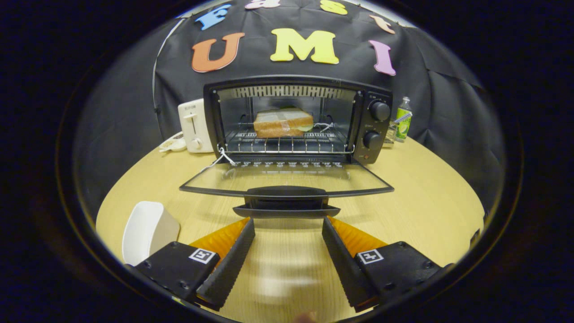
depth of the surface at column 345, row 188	248 millimetres
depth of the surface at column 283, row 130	244 millimetres
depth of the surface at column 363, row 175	281 millimetres
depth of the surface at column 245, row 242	112 millimetres
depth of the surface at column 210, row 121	219 millimetres
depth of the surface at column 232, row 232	112 millimetres
